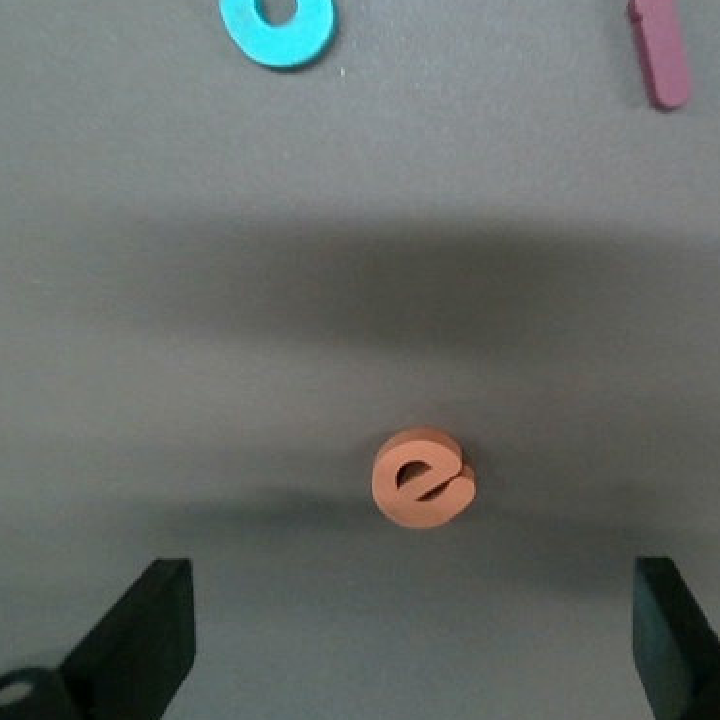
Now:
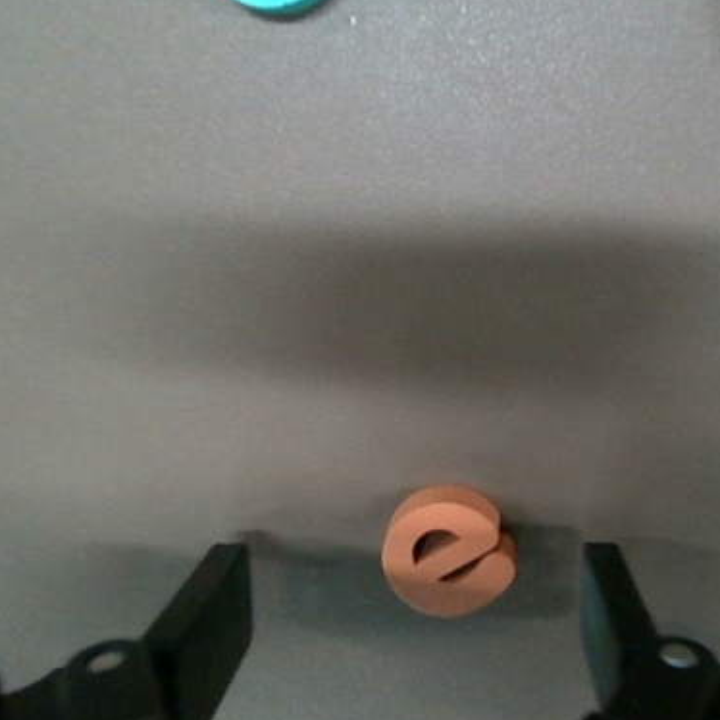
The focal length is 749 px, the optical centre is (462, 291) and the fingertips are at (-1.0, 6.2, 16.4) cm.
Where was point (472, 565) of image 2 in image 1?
[441, 487]
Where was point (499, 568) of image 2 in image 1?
[463, 489]
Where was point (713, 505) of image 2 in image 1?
[625, 438]
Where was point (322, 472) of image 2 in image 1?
[320, 421]
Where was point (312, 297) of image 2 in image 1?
[310, 283]
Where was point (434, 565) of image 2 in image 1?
[412, 488]
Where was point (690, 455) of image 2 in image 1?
[606, 400]
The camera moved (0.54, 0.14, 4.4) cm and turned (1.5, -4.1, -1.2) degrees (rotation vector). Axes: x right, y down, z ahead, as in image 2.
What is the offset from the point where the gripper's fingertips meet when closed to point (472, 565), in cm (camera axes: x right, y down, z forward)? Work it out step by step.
Same point in image 1: (441, 487)
Lens distortion: small
Without the rotation = (441, 487) rotated by (-1.5, 4.1, 1.2) degrees = (490, 508)
Disparity in y = 508 − 565 = -57 px
Pixels from centre = 508 − 291 = 217 px
Depth = (focal length × move down − pixels from centre × move ahead) / disparity = (749 × 0.14 − 217 × 4.4) / (-57) = (104.86 − 954.8) / (-57) = -849.94 / (-57) = 14.9 cm
Right of the camera = (x − centre x) × depth / focal length = (472 − 462) × 14.9 / 749 = 0.2 cm
Down from the camera = (y − centre y) × depth / focal length = (565 − 291) × 14.9 / 749 = 5.5 cm
Offset = (right, down, depth) − fingertips = (0.2, 5.5, 14.9) − (-1.0, 6.2, 16.4) = (1.2, -0.7, -1.5) cm
Would the fingertips close on that exact spot? yes
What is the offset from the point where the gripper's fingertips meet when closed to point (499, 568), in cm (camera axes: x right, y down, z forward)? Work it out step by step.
Same point in image 1: (463, 489)
Lens distortion: small
Without the rotation = (463, 489) rotated by (-1.5, 4.1, 1.2) degrees = (512, 511)
Disparity in y = 511 − 568 = -57 px
Pixels from centre = 511 − 291 = 220 px
Depth = (focal length × move down − pixels from centre × move ahead) / disparity = (749 × 0.14 − 220 × 4.4) / (-57) = (104.86 − 968) / (-57) = -863.14 / (-57) = 15.1 cm
Right of the camera = (x − centre x) × depth / focal length = (499 − 462) × 15.1 / 749 = 0.7 cm
Down from the camera = (y − centre y) × depth / focal length = (568 − 291) × 15.1 / 749 = 5.6 cm
Offset = (right, down, depth) − fingertips = (0.7, 5.6, 15.1) − (-1.0, 6.2, 16.4) = (1.7, -0.6, -1.3) cm
Would the fingertips close on that exact spot? yes
